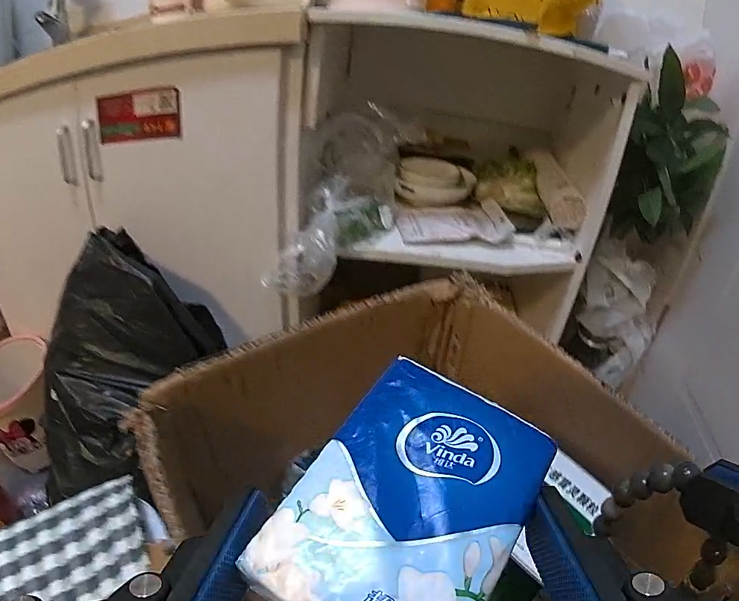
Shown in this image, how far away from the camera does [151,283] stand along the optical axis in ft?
2.025

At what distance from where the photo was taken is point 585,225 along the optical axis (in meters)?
0.730

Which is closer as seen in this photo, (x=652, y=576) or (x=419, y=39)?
(x=652, y=576)

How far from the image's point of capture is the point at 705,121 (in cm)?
61.9

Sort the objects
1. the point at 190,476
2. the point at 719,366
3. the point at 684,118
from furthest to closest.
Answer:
the point at 719,366 → the point at 684,118 → the point at 190,476

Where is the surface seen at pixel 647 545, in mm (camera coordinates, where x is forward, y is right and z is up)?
(218, 174, -146)

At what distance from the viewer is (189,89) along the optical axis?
559mm

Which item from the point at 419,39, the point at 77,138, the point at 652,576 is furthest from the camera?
the point at 419,39

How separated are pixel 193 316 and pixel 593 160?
2.292 feet

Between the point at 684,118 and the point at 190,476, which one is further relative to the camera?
the point at 684,118

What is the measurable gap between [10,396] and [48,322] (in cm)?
19.6

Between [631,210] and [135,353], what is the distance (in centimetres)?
87.6

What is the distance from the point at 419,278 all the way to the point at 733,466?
99.6 centimetres

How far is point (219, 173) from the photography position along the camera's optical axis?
0.630 metres

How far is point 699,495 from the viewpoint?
115 millimetres

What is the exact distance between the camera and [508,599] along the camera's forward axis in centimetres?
20.8

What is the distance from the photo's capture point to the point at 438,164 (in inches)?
34.25

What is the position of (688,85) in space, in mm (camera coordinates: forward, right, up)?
(711, 639, 482)

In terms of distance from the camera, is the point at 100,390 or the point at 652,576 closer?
the point at 652,576

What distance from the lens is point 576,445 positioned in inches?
10.16

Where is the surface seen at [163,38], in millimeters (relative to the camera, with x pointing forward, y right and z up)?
(502, -274, 362)

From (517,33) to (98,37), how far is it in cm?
56.9

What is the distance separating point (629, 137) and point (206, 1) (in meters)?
0.716
